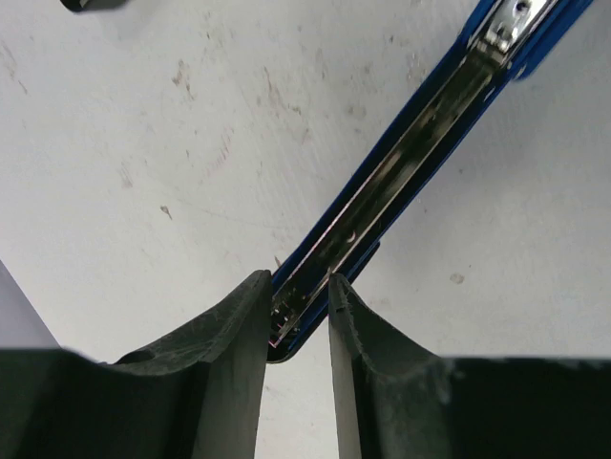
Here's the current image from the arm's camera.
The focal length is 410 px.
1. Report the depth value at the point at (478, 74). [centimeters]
About 13.1 centimeters.
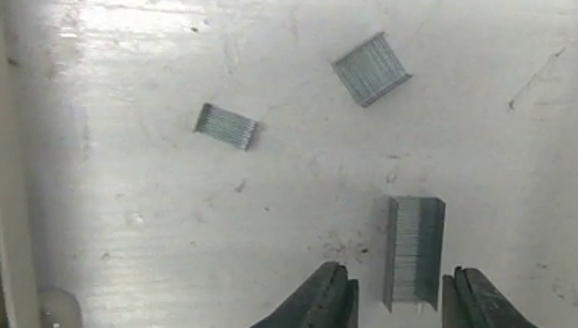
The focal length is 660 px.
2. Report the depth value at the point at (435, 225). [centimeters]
About 16.7 centimeters.
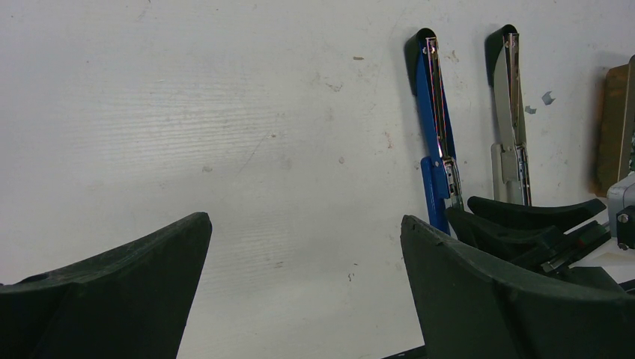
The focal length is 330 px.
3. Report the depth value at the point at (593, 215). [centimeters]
About 25.8 centimeters.
